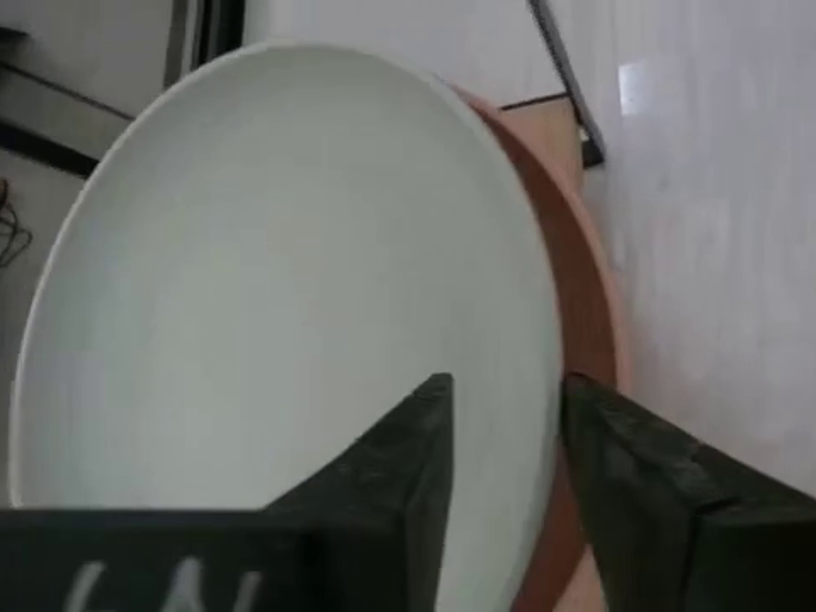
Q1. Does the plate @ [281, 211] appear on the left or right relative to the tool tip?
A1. left

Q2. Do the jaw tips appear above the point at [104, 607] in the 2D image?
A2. yes

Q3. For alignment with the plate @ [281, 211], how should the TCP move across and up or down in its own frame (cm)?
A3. left by 6cm, then up by 3cm

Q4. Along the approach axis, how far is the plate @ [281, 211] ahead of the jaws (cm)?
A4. 7cm

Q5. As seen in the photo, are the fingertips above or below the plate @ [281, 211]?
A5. below

